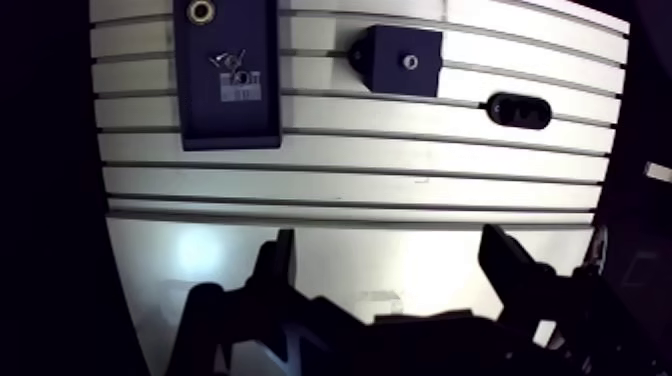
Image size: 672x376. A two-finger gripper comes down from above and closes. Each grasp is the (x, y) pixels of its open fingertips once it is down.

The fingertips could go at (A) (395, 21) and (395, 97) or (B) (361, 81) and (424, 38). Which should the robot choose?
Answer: A

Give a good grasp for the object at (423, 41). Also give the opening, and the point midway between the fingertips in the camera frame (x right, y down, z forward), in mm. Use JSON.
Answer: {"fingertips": [[391, 98], [395, 20]], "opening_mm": 90, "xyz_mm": [81, -148, 406]}

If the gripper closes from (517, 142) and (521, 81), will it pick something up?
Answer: Yes

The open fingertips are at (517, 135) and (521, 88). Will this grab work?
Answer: Yes

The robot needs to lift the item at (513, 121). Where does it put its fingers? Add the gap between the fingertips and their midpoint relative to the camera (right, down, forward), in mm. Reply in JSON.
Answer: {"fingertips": [[520, 133], [525, 90]], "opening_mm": 61, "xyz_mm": [276, -109, 467]}

